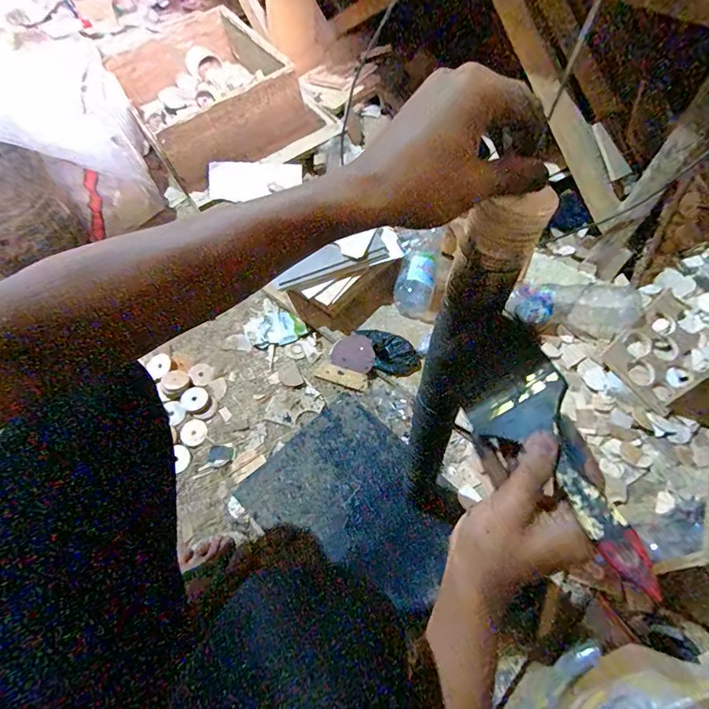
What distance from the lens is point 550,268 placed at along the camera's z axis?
104.1 centimetres

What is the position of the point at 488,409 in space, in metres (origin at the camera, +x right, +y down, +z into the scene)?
(0.101, 0.041, 0.316)

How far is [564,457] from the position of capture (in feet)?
0.922

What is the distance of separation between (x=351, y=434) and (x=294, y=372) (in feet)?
0.611

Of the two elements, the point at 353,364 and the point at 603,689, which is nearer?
the point at 603,689

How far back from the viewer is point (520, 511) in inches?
10.80

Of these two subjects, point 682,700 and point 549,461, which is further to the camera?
point 682,700

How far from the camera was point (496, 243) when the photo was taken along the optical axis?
0.950 feet

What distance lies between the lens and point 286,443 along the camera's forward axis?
809 millimetres

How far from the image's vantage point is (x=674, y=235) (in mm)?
971

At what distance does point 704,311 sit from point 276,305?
0.946 meters

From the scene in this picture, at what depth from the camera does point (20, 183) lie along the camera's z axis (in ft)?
2.830

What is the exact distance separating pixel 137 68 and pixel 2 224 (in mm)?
705

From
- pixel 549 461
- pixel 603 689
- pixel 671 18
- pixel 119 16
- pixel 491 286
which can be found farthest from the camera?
pixel 119 16

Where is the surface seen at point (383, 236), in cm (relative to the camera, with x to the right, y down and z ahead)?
(6.7, -26.8, 95.5)

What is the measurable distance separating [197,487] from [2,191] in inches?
28.07

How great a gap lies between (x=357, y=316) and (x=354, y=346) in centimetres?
9.0

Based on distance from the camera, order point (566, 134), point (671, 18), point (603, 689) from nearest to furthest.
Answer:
point (603, 689)
point (671, 18)
point (566, 134)

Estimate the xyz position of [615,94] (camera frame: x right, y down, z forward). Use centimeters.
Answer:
(52.3, -52.0, 84.3)

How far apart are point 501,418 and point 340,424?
0.539m

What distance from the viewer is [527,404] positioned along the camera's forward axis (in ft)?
0.996

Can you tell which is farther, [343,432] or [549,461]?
[343,432]

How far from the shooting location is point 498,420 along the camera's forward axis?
1.018ft
